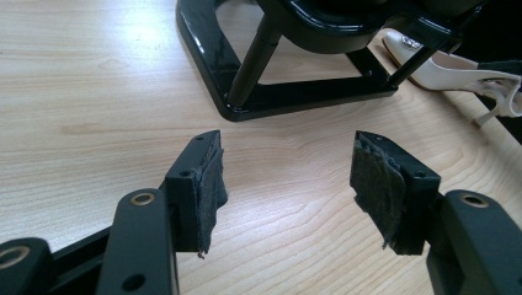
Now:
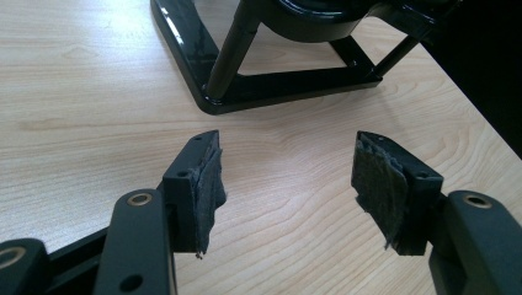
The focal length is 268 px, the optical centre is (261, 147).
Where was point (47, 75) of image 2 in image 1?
[85, 84]
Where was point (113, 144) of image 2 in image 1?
[143, 148]
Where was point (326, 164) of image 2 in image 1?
[342, 170]
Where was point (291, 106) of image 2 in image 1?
[307, 114]
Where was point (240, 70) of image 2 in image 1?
[260, 80]
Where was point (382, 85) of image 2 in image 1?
[397, 94]
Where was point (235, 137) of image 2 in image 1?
[255, 143]
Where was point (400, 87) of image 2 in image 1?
[416, 97]
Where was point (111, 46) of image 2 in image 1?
[141, 57]
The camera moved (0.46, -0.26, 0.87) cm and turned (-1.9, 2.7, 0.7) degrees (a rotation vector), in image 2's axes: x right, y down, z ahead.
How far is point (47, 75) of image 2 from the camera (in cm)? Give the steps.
In image 1: (85, 84)
Lens distortion: small
Corrected for the turn = (85, 84) rotated by (1.9, -2.7, -0.7) degrees = (64, 75)
Disparity in x = 64 − 47 = 17 px
Pixels from centre = 64 − 261 = -197 px
Depth = (focal length × move right − pixels from centre × move ahead) / disparity = (268 × 0.46 − (-197) × 0.87) / 17 = (123.28 − (-171.39)) / 17 = 294.67 / 17 = 17.3 cm
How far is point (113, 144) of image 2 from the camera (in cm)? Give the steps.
In image 1: (143, 148)
Lens distortion: small
Corrected for the turn = (143, 148) rotated by (1.9, -2.7, -0.7) degrees = (128, 141)
Disparity in x = 128 − 113 = 15 px
Pixels from centre = 128 − 261 = -133 px
Depth = (focal length × move right − pixels from centre × move ahead) / disparity = (268 × 0.46 − (-133) × 0.87) / 15 = (123.28 − (-115.71)) / 15 = 238.99 / 15 = 15.9 cm
